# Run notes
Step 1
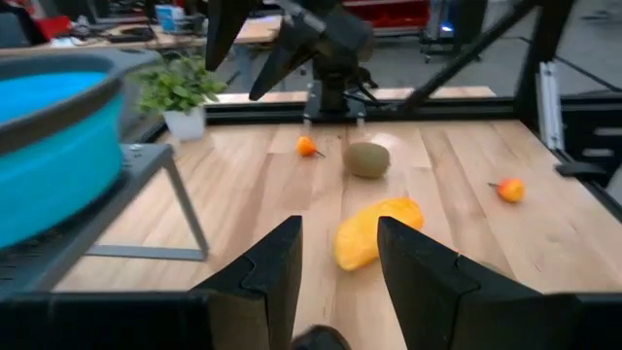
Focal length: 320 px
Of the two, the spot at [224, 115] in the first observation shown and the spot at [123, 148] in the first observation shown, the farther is the spot at [224, 115] in the first observation shown.
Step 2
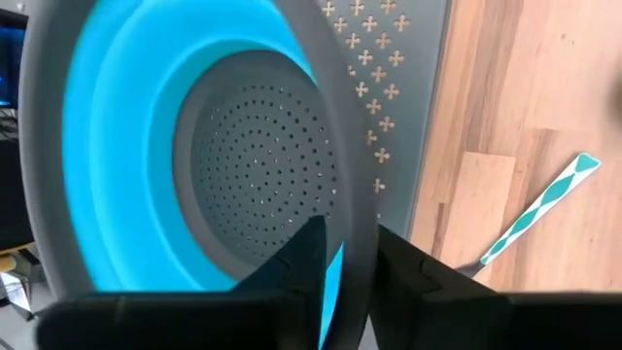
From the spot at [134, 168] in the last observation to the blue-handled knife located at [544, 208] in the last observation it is 1.0 ft.
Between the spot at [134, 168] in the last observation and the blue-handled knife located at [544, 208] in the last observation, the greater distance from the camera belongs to the blue-handled knife located at [544, 208] in the last observation.
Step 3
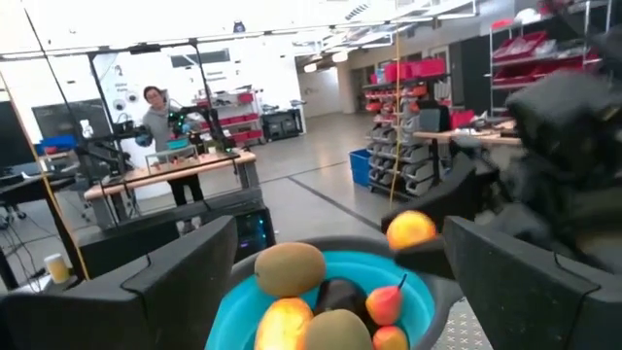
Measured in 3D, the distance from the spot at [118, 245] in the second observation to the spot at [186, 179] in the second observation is 0.2 ft.
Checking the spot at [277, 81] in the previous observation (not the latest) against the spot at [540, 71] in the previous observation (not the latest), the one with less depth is the spot at [277, 81] in the previous observation (not the latest).
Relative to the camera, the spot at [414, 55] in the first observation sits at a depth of 12.5 ft.
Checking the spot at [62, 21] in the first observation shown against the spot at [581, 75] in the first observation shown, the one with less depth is the spot at [62, 21] in the first observation shown.
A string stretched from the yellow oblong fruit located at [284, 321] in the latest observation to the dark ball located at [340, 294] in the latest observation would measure 0.2 ft.
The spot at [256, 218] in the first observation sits 1.4 ft from the camera.
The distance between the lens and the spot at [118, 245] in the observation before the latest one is 0.6 ft.
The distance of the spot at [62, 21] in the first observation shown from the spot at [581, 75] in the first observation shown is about 13.4 ft.
